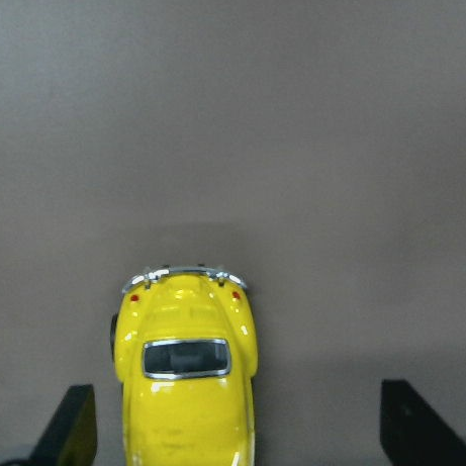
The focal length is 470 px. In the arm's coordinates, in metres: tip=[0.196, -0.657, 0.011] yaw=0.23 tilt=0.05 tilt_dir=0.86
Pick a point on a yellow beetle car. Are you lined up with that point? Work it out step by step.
Yellow beetle car: at (183, 335)
Where the gripper would land: (235, 396)
Error right in the image ≈ -0.018 m
Error up in the image ≈ 0.026 m
Image right, in the arm's axes = (cos(yaw), sin(yaw)) = (cos(0.23), sin(0.23)) = (0.974, 0.228)
Image up, in the arm's axes = (-sin(yaw), cos(yaw)) = (-0.228, 0.974)
Move = error right · image right + error up · image up = -0.018 · (0.974, 0.228) + 0.026 · (-0.228, 0.974) = (-0.023, 0.021) m
New position = tip + move = (0.196, -0.657) + (-0.023, 0.021) = (0.173, -0.636) m
Length of the move = √((-0.023)² + 0.021²) = 0.031 m
Lined up (within 0.02 m)? 0.031 ≥ 0.02, so no
